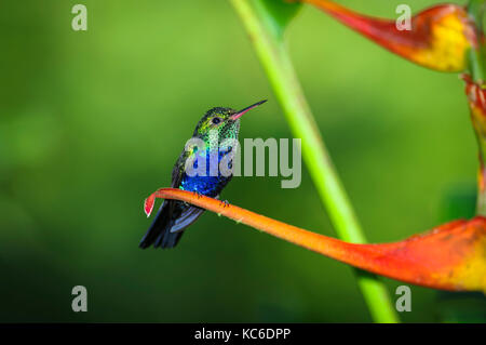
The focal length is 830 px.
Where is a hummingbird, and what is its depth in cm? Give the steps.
Position in the image: (196, 182)
Edge pixels: (157, 247), (264, 100)
Span in pixels = √((264 - 157)² + (247 - 100)²) = 182 px
Physical span ≈ 9.2 cm
Distance = focal length × physical span / span in pixels = 830 × 9.2 / 182 = 42.0 cm
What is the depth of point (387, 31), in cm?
36.2
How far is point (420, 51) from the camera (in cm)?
36.6
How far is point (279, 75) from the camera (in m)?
0.373
